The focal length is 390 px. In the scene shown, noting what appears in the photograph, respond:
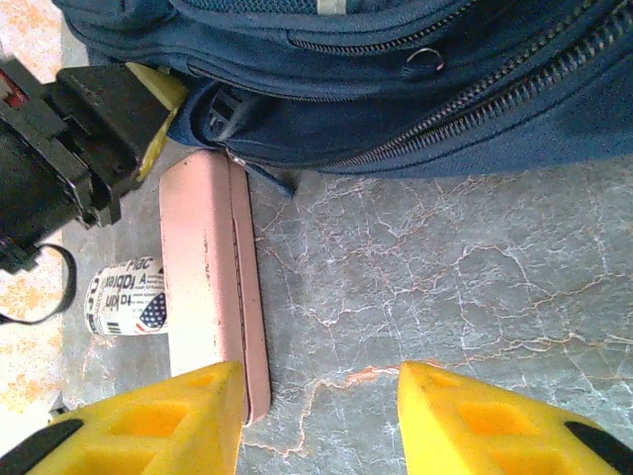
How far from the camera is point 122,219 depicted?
388 millimetres

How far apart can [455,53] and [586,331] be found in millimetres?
102

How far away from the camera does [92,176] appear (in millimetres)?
201

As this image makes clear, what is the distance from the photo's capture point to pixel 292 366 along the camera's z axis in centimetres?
21.7

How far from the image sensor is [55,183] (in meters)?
0.188

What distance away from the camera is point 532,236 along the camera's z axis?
133 mm

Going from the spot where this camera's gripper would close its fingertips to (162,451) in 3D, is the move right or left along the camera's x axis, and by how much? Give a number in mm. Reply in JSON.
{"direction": "left", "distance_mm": 24}

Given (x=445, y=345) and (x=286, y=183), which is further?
(x=286, y=183)

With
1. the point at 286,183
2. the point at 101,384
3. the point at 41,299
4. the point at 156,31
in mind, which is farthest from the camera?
the point at 41,299

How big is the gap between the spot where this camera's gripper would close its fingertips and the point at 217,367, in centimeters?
2.5

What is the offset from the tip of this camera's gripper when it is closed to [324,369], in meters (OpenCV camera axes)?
(0.002, 0.035, 0.107)

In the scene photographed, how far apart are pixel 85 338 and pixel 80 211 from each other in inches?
13.62

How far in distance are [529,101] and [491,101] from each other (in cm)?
1.1

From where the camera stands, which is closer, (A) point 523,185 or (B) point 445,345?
(A) point 523,185

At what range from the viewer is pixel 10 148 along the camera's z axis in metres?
0.176

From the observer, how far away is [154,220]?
337 millimetres

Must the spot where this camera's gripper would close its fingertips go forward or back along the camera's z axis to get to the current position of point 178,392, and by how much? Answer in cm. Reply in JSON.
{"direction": "back", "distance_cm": 2.0}

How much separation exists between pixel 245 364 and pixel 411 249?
4.72 inches

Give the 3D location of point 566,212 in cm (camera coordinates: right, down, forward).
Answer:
(8.1, -0.7, 12.6)

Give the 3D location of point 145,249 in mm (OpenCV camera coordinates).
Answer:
(-158, 14, 348)

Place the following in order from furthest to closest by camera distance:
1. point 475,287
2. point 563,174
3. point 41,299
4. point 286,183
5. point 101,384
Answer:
1. point 41,299
2. point 101,384
3. point 286,183
4. point 475,287
5. point 563,174

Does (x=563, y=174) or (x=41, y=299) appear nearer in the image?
(x=563, y=174)

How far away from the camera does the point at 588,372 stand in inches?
4.81

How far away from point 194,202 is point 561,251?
18.7cm

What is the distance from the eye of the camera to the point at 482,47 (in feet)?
0.425

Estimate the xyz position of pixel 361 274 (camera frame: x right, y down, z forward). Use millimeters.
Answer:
(19, 19, 183)

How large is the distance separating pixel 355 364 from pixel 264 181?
0.116 m
